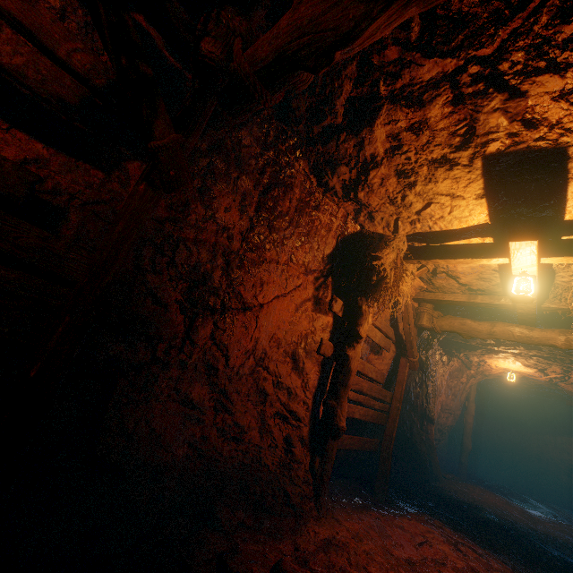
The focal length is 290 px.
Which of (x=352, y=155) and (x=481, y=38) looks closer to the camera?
(x=481, y=38)

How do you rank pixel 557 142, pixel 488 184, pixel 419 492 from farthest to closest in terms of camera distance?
pixel 419 492 > pixel 488 184 > pixel 557 142

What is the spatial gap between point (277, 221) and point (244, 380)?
2.17 m

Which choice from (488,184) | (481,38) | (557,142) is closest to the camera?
(481,38)

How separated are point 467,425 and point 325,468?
11671 millimetres

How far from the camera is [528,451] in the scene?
47.3ft

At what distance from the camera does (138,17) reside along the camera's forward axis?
8.48ft

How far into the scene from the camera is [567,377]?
9.68m

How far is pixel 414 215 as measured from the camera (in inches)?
172

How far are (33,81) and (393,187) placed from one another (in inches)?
147

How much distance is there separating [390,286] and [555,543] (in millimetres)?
7549

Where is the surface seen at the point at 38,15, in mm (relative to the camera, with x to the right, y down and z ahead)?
(-1566, -1713, 1812)

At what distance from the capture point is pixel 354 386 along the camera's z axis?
17.1 feet

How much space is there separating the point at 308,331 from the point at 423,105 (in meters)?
3.13

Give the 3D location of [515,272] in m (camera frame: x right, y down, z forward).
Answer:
(3.31, -0.20, 4.14)

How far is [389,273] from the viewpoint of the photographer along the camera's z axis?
4719 millimetres

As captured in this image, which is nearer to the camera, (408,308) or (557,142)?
(557,142)

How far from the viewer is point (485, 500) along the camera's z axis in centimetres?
900

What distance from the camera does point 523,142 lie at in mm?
2773

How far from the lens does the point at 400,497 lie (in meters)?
6.56

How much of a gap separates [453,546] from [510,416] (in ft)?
50.0

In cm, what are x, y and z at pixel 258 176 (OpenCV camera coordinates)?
(-36, -140, 366)
